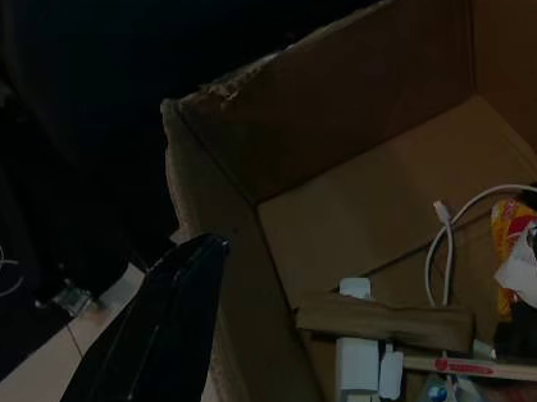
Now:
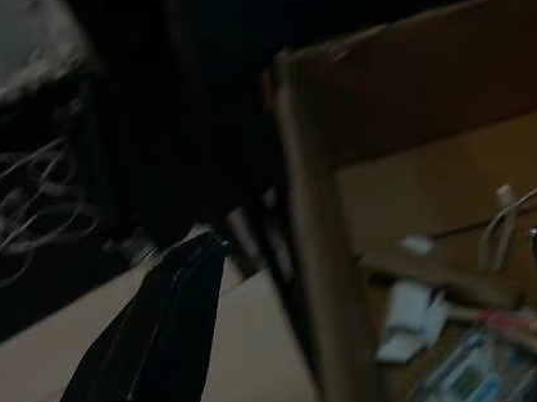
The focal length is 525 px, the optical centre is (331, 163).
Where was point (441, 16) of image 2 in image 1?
[338, 30]
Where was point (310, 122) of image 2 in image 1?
[215, 171]
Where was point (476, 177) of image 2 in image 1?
[408, 192]
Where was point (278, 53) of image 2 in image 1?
[161, 103]
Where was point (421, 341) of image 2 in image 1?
[379, 400]
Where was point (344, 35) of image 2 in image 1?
[232, 69]
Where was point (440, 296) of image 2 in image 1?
[390, 345]
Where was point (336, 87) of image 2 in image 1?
[236, 127]
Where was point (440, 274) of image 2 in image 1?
[384, 321]
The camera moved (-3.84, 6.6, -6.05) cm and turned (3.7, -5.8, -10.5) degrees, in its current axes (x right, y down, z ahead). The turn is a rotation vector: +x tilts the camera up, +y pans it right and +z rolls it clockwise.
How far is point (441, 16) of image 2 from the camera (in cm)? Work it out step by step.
Match in image 1: (338, 30)
Lens distortion: small
Without the rotation = (338, 30) rotated by (-3.7, 5.8, 10.5) degrees = (412, 73)
Shift in y = 73 - 16 = 57 px
Pixels from centre = 73 - 163 = -90 px
Depth = (focal length * move down - pixels from centre * move ahead) / shift = (525 * 6.6 - (-90) * (-6.05)) / 57 = (3465 - 544.5) / 57 = 2920.5 / 57 = 51.2 cm
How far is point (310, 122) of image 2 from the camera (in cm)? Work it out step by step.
Match in image 1: (215, 171)
Lens distortion: small
Without the rotation = (215, 171) rotated by (-3.7, 5.8, 10.5) degrees = (267, 188)
Shift in y = 188 - 122 = 66 px
Pixels from centre = 188 - 163 = 25 px
Depth = (focal length * move down - pixels from centre * move ahead) / shift = (525 * 6.6 - 25 * (-6.05)) / 66 = (3465 - (-151.25)) / 66 = 3616.25 / 66 = 54.8 cm
